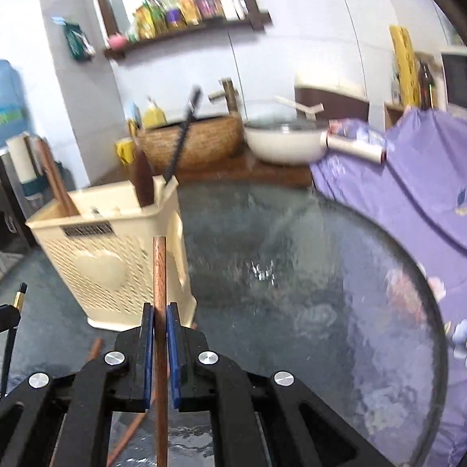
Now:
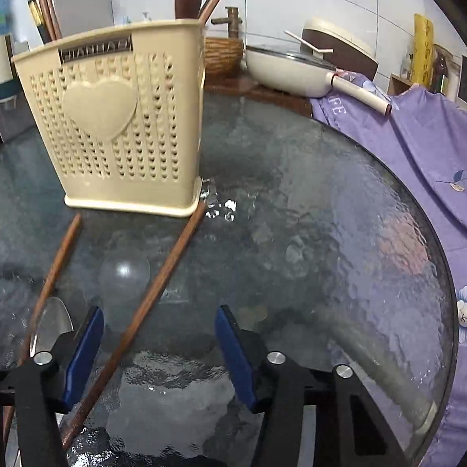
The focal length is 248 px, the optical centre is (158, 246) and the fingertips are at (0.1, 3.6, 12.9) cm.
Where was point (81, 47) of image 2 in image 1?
[77, 228]
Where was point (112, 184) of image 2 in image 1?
[122, 315]
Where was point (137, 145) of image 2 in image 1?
[134, 293]
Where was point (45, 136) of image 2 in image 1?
[66, 280]
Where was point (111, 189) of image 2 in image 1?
[122, 318]
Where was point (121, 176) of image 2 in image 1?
[127, 311]
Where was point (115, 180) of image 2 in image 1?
[124, 313]
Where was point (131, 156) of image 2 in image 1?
[130, 299]
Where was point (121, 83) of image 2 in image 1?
[112, 256]
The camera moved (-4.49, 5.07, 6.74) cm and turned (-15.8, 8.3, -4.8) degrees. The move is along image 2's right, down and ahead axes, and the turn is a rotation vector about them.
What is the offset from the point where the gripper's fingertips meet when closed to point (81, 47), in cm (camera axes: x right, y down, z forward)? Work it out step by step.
In image 1: (77, 228)
Lens distortion: too large to triangulate
Depth by eye ≈ 11.4 cm
Right of the camera ≈ -4.9 cm
Down from the camera ≈ -12.7 cm
From the fingertips = (right, down, depth) − fingertips = (-4.9, -12.7, 11.4) − (0.1, 3.6, 12.9) = (-5.0, -16.3, -1.5) cm
If I closed now, would that point be between the fingertips? no
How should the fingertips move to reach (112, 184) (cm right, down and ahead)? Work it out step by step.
In image 1: (122, 315)
Lens distortion: too large to triangulate
Depth by eye ≈ 20.7 cm
Right of the camera ≈ -3.9 cm
Down from the camera ≈ -5.4 cm
From the fingertips = (right, down, depth) − fingertips = (-3.9, -5.4, 20.7) − (0.1, 3.6, 12.9) = (-4.0, -9.0, 7.8) cm
If I closed now, would that point be between the fingertips? no
